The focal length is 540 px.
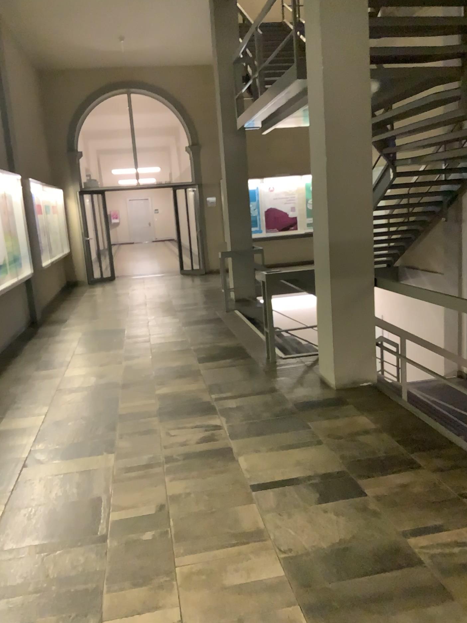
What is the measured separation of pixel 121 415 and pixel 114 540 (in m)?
1.61

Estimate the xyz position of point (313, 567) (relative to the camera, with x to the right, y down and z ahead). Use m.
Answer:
(0.34, 1.08, 2.27)

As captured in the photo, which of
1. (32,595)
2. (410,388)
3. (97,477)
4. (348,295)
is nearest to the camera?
(32,595)

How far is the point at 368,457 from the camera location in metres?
3.18

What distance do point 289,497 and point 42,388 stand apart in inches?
116

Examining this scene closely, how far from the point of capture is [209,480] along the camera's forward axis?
3.05 meters

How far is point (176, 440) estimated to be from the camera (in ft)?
11.8

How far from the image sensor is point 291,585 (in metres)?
2.18

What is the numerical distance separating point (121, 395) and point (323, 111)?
2.80m

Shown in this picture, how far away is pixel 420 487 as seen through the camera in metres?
2.82

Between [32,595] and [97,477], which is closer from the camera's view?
[32,595]

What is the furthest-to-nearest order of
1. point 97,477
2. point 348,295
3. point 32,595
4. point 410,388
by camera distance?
point 348,295 > point 410,388 > point 97,477 > point 32,595

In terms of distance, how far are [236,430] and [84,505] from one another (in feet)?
3.88

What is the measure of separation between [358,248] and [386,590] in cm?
265

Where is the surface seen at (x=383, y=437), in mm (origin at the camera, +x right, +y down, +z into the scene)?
(958, 807, 3435)

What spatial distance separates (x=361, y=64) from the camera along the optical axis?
13.0 ft

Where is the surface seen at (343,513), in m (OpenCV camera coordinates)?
(0.54, 0.99, 2.64)

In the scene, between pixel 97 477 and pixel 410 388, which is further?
pixel 410 388

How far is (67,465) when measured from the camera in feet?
11.0

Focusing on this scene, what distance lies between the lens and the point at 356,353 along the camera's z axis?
4.38m

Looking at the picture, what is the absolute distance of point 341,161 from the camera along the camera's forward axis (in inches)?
162

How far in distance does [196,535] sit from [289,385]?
2059 millimetres

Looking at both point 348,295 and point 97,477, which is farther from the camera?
point 348,295
